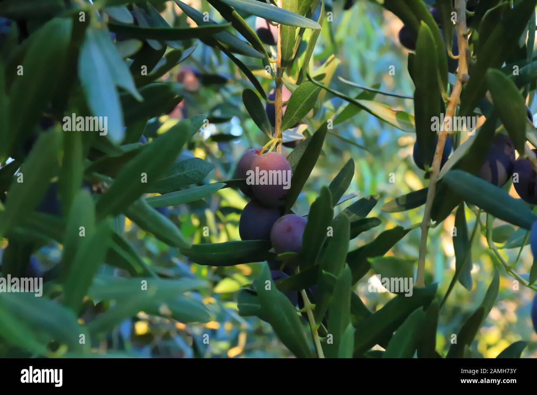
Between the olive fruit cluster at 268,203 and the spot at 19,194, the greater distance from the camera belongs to the olive fruit cluster at 268,203.
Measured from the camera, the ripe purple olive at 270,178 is 30cm away.
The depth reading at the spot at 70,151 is 22cm.
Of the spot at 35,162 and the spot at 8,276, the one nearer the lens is the spot at 35,162.
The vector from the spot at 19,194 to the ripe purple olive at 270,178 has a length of 11cm.
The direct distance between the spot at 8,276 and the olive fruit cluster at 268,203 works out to 10cm.
